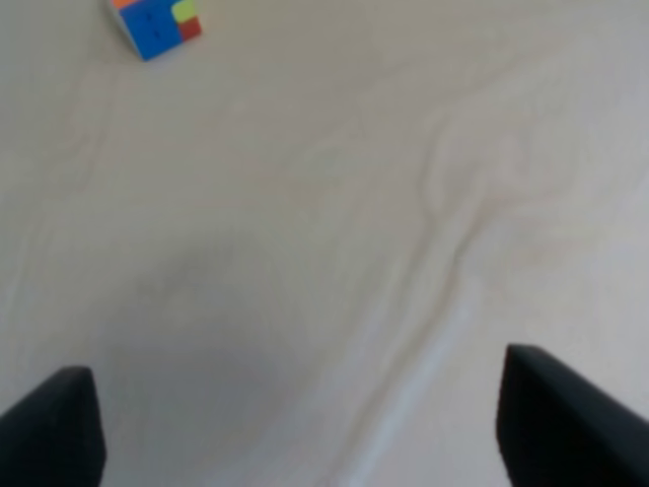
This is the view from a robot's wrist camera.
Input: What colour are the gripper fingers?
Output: The gripper fingers are black.
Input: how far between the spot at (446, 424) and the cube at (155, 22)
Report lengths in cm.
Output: About 35.8 centimetres.
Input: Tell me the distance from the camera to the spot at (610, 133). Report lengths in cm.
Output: About 43.4 centimetres.
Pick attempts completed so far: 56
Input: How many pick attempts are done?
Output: 56 pick attempts
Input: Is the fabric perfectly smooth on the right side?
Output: No, the fabric has visible wrinkles there.
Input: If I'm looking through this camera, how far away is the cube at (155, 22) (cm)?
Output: About 47.6 centimetres.
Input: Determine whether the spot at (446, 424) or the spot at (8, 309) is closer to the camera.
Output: The spot at (446, 424).
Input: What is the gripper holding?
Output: The gripper isn't holding anything; its fingers are open over the cloth.
